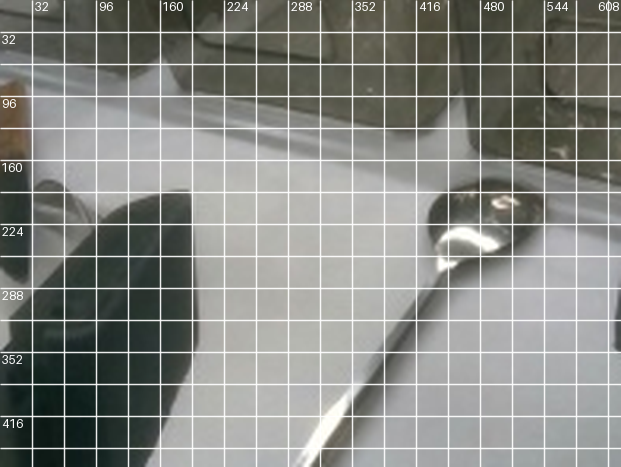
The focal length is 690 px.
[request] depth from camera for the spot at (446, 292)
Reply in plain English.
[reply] Somewhere near 0.219 m.
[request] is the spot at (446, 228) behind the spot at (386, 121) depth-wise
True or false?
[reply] false
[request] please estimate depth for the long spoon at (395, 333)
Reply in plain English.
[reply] Approximately 0.211 m.
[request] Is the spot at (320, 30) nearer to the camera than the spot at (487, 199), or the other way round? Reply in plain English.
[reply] The spot at (487, 199).
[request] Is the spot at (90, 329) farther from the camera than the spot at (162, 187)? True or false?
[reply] false
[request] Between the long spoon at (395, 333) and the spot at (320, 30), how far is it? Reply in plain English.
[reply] Roughly 0.137 m in a straight line.
